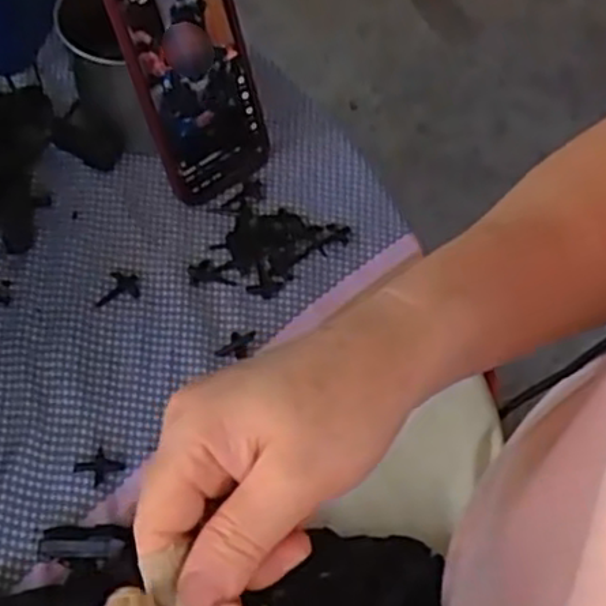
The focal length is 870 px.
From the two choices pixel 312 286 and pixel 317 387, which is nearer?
pixel 317 387

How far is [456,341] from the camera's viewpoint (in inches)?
11.39

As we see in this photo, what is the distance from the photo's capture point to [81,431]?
505mm

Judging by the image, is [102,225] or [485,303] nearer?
[485,303]

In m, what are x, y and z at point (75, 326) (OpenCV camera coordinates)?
(-0.142, 0.014, 0.535)

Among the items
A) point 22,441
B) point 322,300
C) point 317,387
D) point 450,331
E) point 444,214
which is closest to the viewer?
point 317,387

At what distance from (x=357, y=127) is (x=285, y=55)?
20.8cm

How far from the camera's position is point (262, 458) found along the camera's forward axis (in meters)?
0.26

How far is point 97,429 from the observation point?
506 millimetres

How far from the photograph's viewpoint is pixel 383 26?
1.84 meters

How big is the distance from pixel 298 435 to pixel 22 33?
1.586 ft

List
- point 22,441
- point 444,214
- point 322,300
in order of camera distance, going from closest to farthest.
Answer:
point 22,441 → point 322,300 → point 444,214

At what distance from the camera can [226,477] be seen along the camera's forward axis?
26.7 cm

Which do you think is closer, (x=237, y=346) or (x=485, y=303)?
(x=485, y=303)

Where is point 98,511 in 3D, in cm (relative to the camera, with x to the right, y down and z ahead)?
(-11.4, 11.5, 47.7)

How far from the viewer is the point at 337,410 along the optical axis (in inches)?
10.20

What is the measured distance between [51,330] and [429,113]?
4.172 ft

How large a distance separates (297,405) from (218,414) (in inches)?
0.96

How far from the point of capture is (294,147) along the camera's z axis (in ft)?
2.04

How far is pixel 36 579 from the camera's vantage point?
1.494 feet

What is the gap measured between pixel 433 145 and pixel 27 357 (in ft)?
4.12

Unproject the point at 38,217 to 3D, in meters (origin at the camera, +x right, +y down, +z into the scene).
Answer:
(-0.175, -0.057, 0.565)

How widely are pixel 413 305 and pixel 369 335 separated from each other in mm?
24
